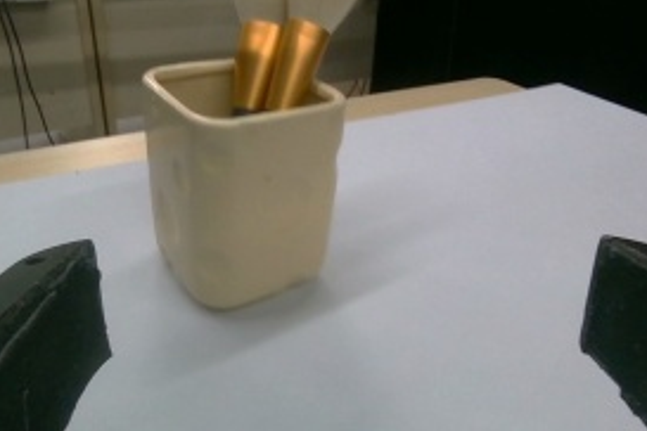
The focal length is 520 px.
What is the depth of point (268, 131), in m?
0.221
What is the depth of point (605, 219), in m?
0.385
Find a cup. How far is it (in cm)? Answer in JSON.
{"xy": [240, 169], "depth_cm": 22.3}
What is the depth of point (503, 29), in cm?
131.3
